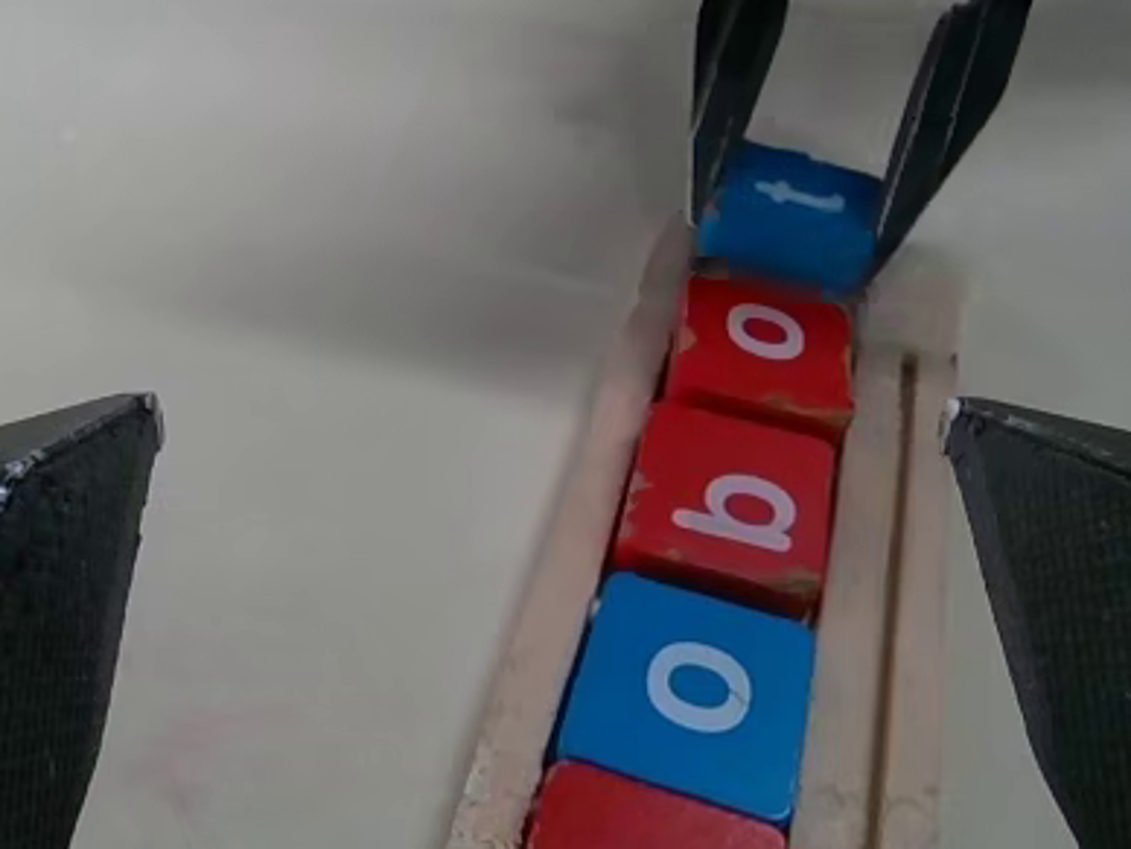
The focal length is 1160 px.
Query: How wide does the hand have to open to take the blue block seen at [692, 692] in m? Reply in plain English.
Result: A grasp on the blue block seen at [692, 692] requires a jaw opening of about 0.031 m.
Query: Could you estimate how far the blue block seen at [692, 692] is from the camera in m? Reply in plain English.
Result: Along the camera's viewing axis, the blue block seen at [692, 692] is 0.156 m out.
